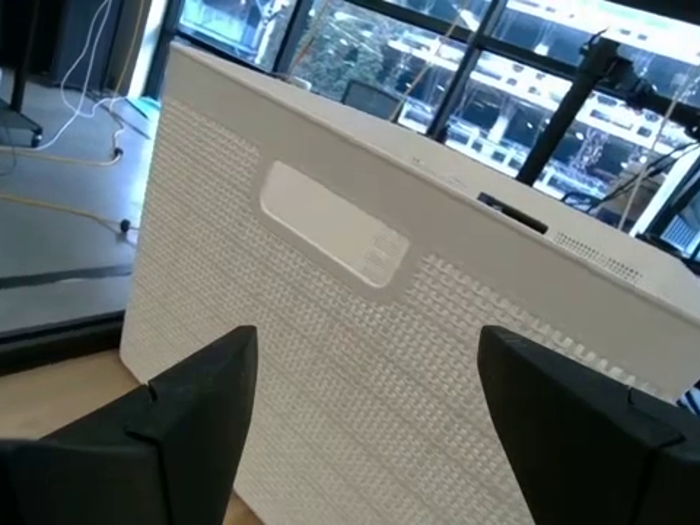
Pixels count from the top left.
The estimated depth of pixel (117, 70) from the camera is 372.9 cm.
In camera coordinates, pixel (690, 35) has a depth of 251.9 cm.
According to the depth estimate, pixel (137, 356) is 27.6 cm from the camera.
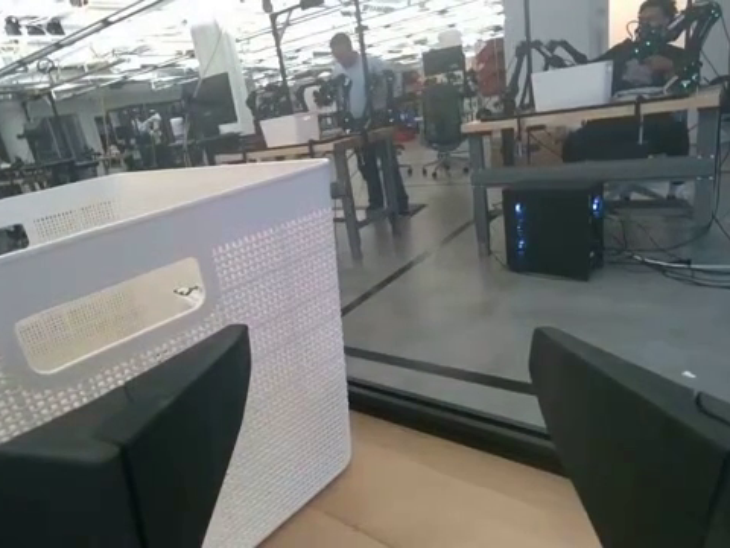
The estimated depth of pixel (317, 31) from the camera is 387.2 cm.
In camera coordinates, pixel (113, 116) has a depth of 425.3 cm.
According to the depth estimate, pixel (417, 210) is 465.6 cm from the camera.
